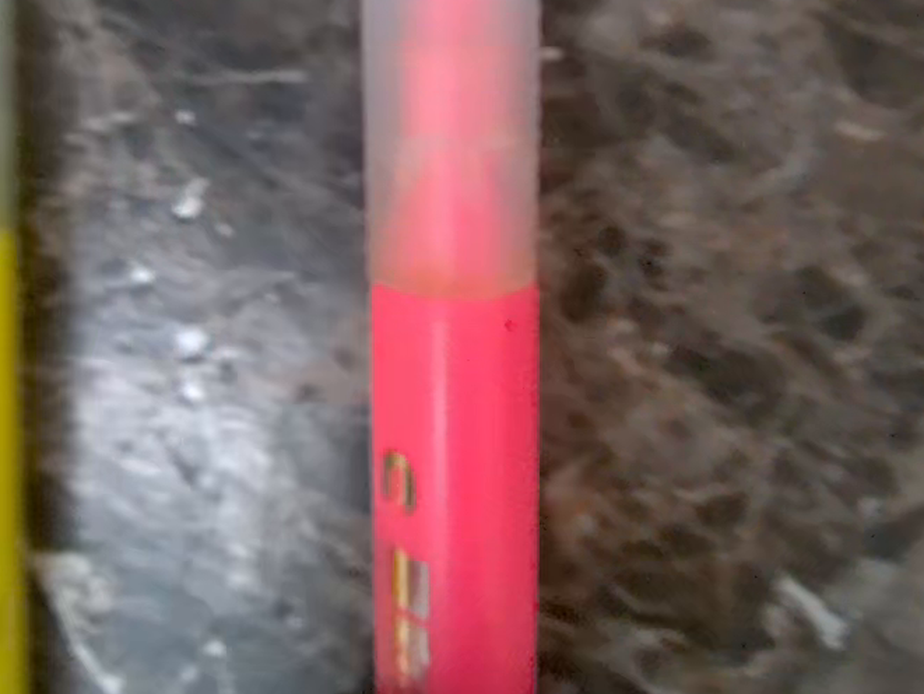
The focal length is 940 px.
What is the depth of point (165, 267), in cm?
9.4
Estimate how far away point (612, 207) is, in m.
0.089
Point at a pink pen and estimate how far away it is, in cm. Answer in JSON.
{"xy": [438, 455], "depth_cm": 7.8}
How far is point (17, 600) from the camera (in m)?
0.095
